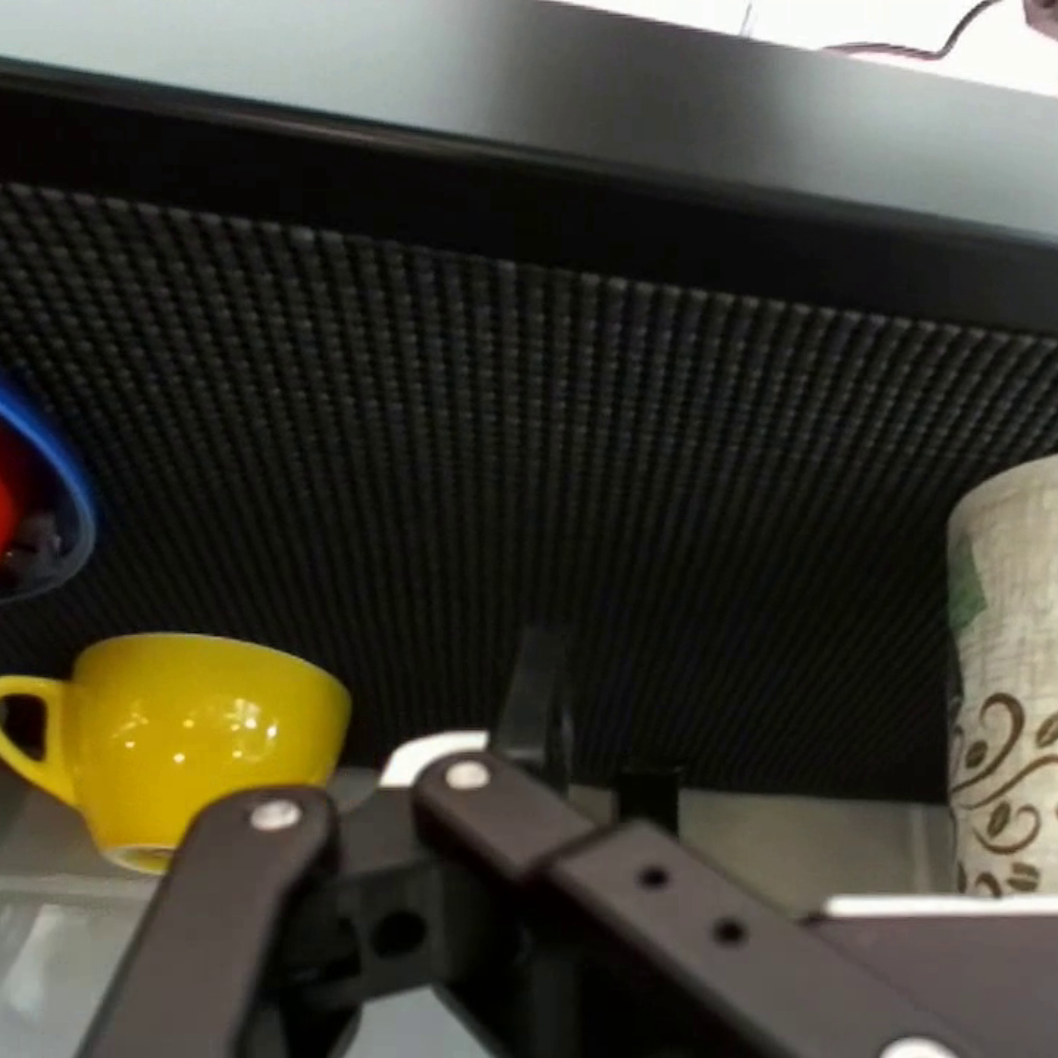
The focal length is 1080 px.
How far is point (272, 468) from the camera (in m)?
0.264
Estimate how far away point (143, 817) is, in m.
0.338
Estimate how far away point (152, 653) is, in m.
0.344
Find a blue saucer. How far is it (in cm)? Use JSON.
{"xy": [50, 548], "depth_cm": 26.1}
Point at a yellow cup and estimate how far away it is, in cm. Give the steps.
Location: (194, 717)
Endpoints: (49, 791), (293, 656)
Apparent size = sqrt((293 - 49)**2 + (791 - 656)**2) = 279 px
True size ~ 8.8 cm
Depth = focal length * true size / apparent size = 1080 * 8.8 / 279 = 34.1 cm
